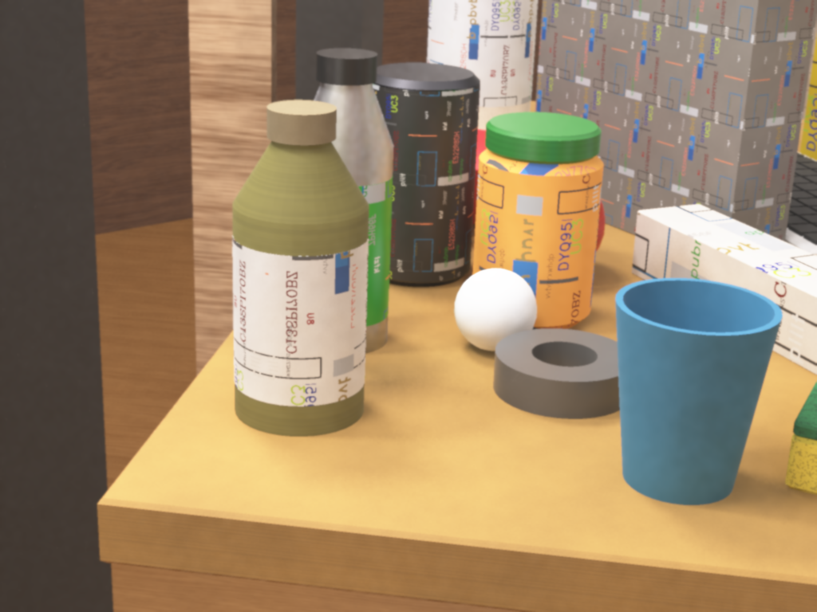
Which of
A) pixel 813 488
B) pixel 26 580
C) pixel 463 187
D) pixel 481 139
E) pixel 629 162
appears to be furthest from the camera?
pixel 26 580

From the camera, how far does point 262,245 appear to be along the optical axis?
1.867 feet

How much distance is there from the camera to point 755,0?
779 millimetres

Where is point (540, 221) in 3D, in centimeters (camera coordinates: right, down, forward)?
(6.9, -4.4, 69.8)

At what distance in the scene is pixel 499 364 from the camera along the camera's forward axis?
0.640m

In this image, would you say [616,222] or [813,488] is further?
[616,222]

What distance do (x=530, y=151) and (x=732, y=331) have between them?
0.551ft

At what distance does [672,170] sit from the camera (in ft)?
2.822

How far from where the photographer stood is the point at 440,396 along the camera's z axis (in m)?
0.643

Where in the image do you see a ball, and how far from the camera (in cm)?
(494,307), 67.4 cm

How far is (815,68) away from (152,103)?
2.983 m

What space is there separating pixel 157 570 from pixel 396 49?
2.517 metres

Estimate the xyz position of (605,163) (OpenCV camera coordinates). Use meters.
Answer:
(0.134, -0.097, 0.914)

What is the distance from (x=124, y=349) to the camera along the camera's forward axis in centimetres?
305.8

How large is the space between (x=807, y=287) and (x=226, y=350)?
30.0 centimetres

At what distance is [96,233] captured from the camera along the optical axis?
384.8cm

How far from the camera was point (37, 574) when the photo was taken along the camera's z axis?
136.8cm

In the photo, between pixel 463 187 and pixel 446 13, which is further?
pixel 446 13
